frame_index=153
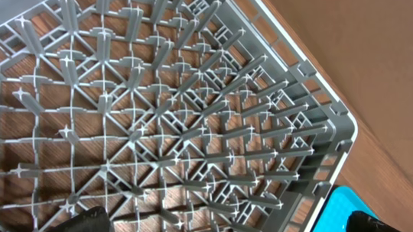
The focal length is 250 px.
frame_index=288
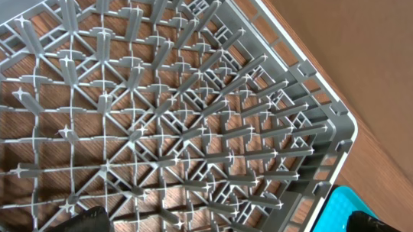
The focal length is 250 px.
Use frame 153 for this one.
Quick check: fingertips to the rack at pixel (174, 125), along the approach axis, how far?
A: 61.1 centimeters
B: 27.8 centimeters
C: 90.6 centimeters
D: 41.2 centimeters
B
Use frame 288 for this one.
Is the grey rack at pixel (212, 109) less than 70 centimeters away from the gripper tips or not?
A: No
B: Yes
B
